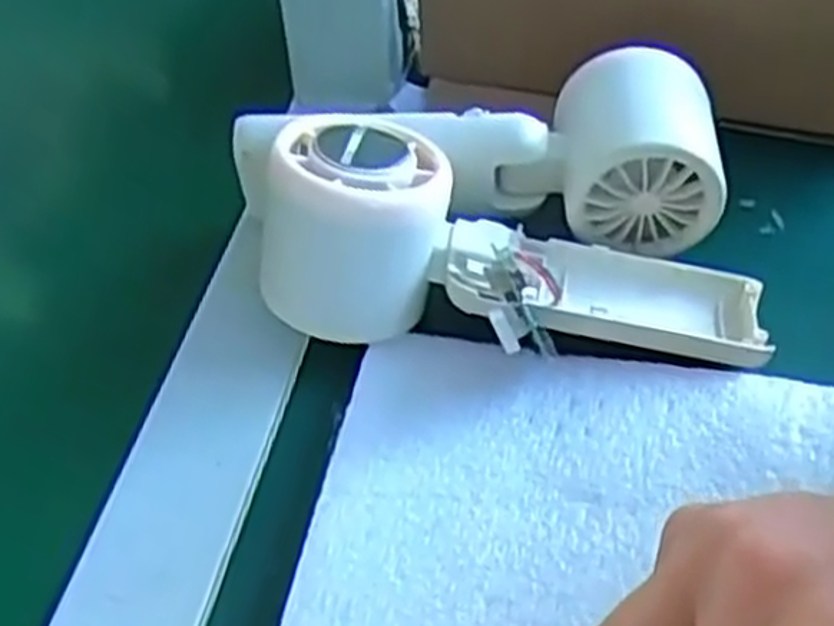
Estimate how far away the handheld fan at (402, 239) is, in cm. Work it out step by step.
Endpoints: (259, 251), (759, 283)
True size ≈ 16.4 cm
Apparent size = √((759 - 259)² + (283 - 251)²) = 501 px
Focal length ≈ 1060 px
Distance = focal length × true size / apparent size = 1060 × 16.4 / 501 = 34.7 cm
